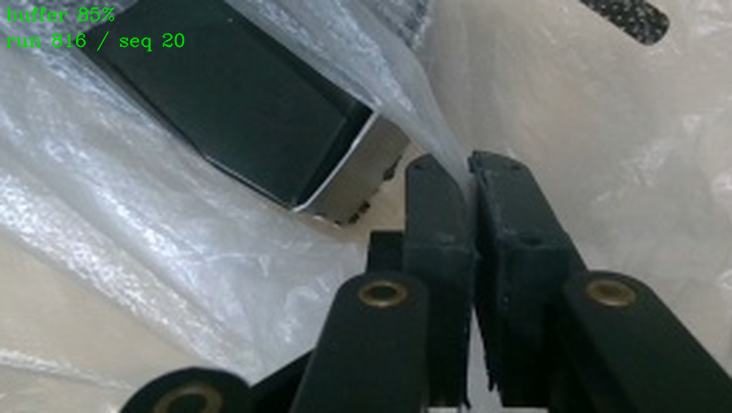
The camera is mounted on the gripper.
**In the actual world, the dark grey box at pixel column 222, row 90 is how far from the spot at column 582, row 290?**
~3.2 in.

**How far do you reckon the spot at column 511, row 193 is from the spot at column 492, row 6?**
~3.5 in.

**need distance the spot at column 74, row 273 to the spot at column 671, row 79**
~6.5 in.

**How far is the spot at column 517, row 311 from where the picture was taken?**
~3.1 in.

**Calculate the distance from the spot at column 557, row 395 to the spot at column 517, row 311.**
~0.5 in.

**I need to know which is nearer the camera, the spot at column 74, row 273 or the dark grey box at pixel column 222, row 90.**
The dark grey box at pixel column 222, row 90.

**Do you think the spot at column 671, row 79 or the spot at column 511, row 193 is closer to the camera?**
The spot at column 511, row 193.

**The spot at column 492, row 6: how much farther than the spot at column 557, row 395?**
~3.3 in.

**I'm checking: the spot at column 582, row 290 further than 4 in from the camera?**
No.

